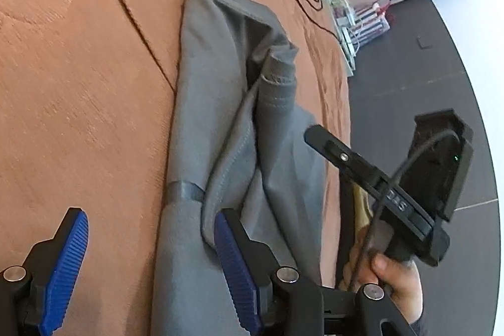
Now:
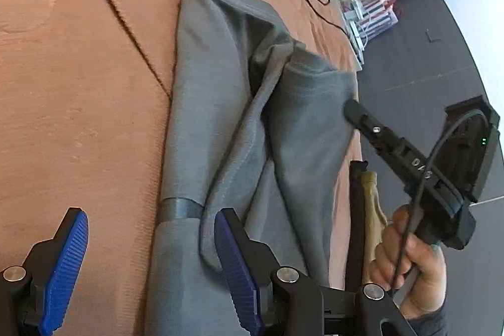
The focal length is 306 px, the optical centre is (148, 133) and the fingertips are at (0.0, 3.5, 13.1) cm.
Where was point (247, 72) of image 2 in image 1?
[245, 69]
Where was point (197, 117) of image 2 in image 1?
[200, 110]
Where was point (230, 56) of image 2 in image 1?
[230, 55]
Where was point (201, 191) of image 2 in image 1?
[203, 177]
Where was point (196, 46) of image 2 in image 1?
[199, 44]
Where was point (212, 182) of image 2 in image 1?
[212, 169]
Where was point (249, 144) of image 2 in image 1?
[244, 136]
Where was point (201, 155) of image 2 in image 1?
[203, 144]
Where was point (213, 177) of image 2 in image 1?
[213, 165]
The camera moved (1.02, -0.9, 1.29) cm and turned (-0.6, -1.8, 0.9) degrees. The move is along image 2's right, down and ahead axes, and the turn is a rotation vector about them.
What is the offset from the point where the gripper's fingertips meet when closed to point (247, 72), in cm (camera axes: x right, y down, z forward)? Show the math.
Same point in image 1: (245, 69)
Lens distortion: small
With the camera's turn undone = (245, 69) rotated by (0.6, 1.8, -0.9) degrees = (255, 63)
Parallax in y = 63 - 72 = -9 px, too small to triangulate
Estimated depth ≈ 23.6 cm
Right of the camera ≈ 8.1 cm
Down from the camera ≈ -5.0 cm
Offset = (right, down, depth) - fingertips = (8.1, -5.0, 23.6) - (0.0, 3.5, 13.1) = (8.1, -8.5, 10.5) cm
Between the fingers? no
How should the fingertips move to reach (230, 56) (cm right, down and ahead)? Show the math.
Same point in image 1: (230, 55)
Lens distortion: small
With the camera's turn undone = (230, 55) rotated by (0.6, 1.8, -0.9) degrees = (239, 49)
Parallax in x = 239 - 230 = 9 px, too small to triangulate
Estimated depth ≈ 22.1 cm
Right of the camera ≈ 6.2 cm
Down from the camera ≈ -5.9 cm
Offset = (right, down, depth) - fingertips = (6.2, -5.9, 22.1) - (0.0, 3.5, 13.1) = (6.2, -9.4, 9.0) cm
Between the fingers? no
